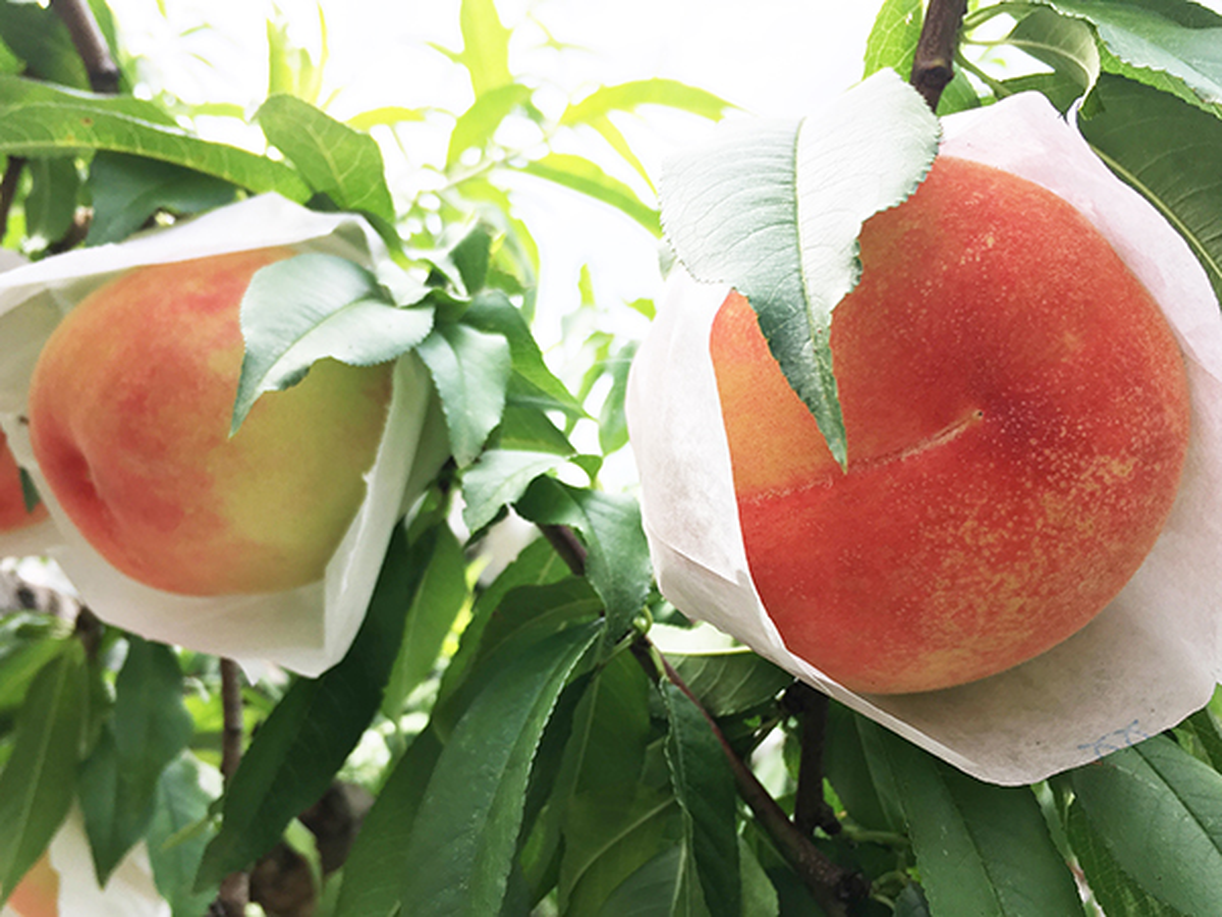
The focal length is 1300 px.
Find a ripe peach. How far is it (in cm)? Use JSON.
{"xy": [960, 443], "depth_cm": 20.4}
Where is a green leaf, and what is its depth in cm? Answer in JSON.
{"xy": [797, 219], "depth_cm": 19.0}
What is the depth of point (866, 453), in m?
0.206
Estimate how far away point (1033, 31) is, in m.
0.252
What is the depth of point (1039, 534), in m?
0.206
